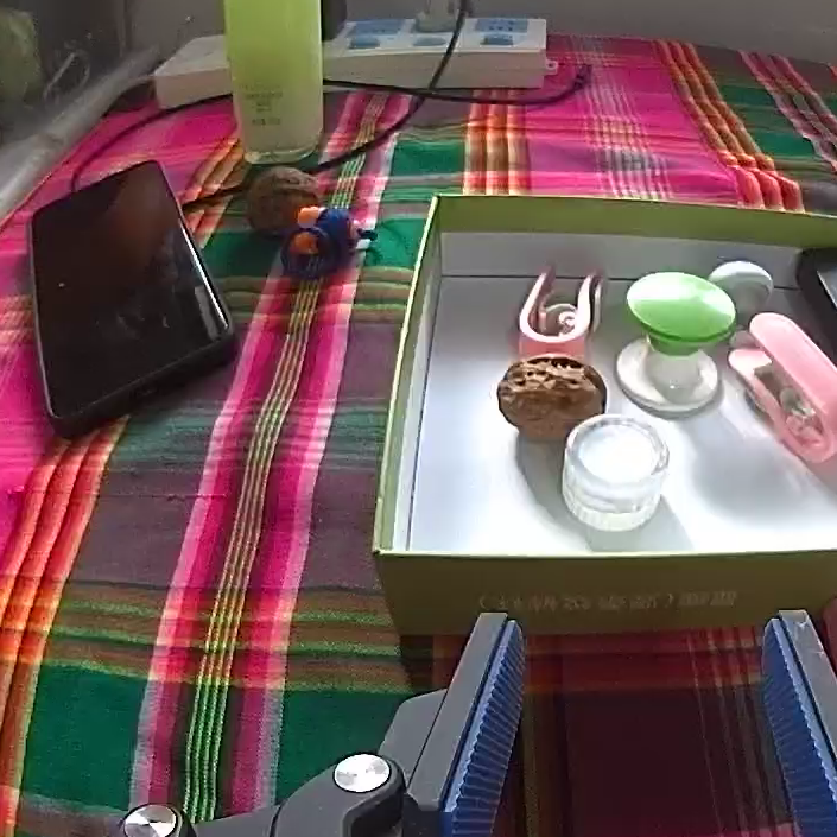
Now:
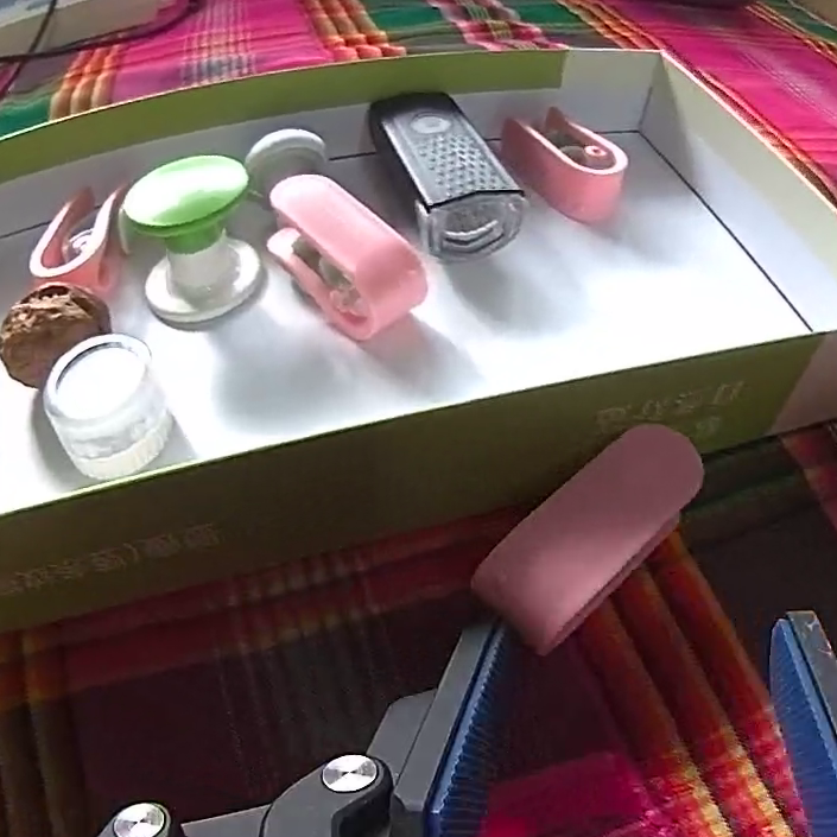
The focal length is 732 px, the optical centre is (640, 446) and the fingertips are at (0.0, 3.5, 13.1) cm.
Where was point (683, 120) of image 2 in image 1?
out of view
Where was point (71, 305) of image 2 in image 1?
[586, 380]
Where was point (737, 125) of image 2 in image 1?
out of view
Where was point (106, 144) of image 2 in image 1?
[571, 226]
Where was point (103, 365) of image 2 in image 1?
[625, 441]
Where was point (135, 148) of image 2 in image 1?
[599, 238]
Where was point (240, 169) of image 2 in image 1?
[726, 297]
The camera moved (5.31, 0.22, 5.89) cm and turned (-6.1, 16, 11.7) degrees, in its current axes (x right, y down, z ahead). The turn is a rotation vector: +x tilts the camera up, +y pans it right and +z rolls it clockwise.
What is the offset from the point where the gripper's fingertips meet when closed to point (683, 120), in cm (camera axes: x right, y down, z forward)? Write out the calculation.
Match in image 1: out of view, so can't triangulate
Depth by eye: about 23.5 cm
Right of the camera: about 1.5 cm
Down from the camera: about -11.3 cm
Offset = (right, down, depth) - fingertips = (1.5, -11.3, 23.5) - (0.0, 3.5, 13.1) = (1.5, -14.8, 10.4) cm
Is that point where the fingertips would close? no
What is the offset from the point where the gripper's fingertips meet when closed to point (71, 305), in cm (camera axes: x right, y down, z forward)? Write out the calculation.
Match in image 1: (586, 380)
Lens distortion: too large to triangulate
Depth by eye: about 12.5 cm
Right of the camera: about -12.7 cm
Down from the camera: about -3.1 cm
Offset = (right, down, depth) - fingertips = (-12.7, -3.1, 12.5) - (0.0, 3.5, 13.1) = (-12.7, -6.6, -0.6) cm
Is that point where the fingertips would close? no
